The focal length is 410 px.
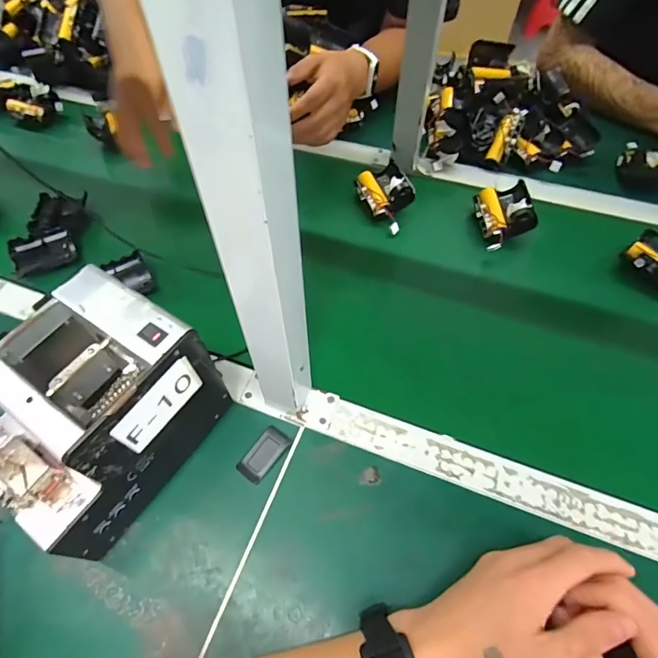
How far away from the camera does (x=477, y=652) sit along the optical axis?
0.904ft

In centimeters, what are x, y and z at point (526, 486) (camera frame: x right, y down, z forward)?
(18.5, 14.8, 39.1)

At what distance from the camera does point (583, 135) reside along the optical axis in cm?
64.2

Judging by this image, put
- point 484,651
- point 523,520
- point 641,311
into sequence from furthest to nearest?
point 641,311 > point 523,520 > point 484,651

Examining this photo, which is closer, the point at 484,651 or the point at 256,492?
the point at 484,651

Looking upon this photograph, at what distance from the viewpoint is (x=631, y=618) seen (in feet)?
0.892

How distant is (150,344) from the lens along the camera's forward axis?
1.003 feet

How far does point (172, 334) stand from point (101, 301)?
0.072 metres

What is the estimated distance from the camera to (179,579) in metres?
0.347

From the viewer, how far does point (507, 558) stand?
0.310m

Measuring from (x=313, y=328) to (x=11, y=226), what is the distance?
478 millimetres

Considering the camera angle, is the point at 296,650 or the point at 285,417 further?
the point at 285,417

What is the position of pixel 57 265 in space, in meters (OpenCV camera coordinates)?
(-0.367, -0.086, 0.551)

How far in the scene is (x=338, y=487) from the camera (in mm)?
387

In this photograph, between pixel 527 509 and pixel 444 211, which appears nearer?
pixel 527 509

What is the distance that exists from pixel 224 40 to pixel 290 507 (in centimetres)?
35.2

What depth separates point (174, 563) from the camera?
1.160ft

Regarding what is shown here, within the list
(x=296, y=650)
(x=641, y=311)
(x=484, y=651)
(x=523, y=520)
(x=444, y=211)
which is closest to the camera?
(x=484, y=651)

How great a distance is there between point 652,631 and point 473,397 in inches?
11.20

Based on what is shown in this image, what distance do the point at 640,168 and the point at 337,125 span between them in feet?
1.462

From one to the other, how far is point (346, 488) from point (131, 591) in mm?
202

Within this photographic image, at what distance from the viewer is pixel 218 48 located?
15.2 centimetres

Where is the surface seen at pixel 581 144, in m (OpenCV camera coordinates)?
(0.377, -0.275, 0.640)
